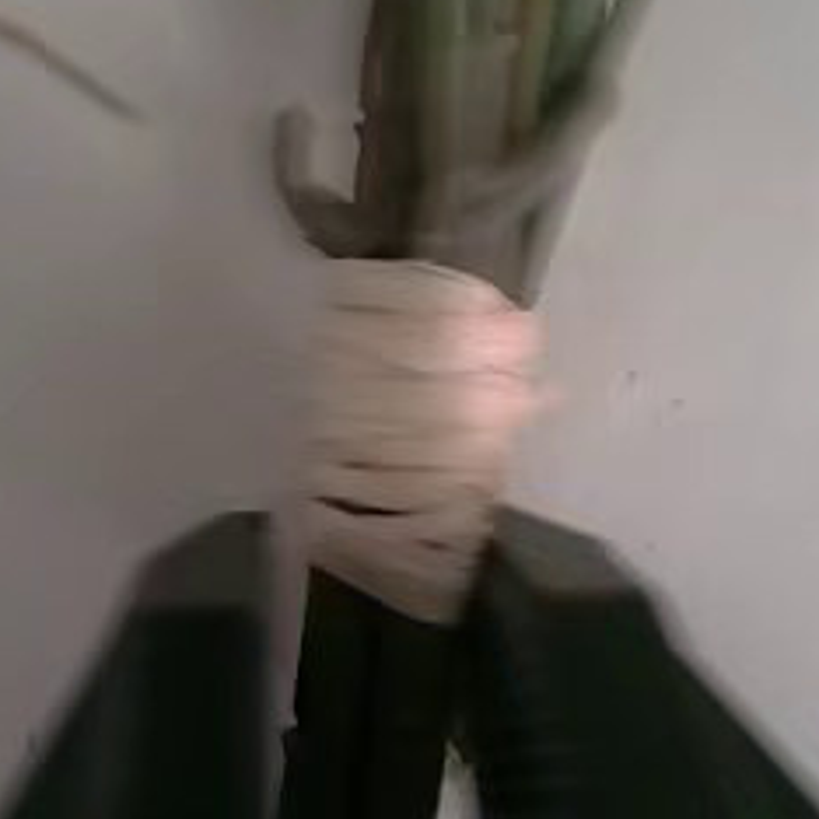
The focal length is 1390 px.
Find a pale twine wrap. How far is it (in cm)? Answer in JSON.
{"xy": [404, 421], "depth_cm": 8.7}
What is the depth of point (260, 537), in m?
0.088
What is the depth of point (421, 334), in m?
0.085
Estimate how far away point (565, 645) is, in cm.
7.6
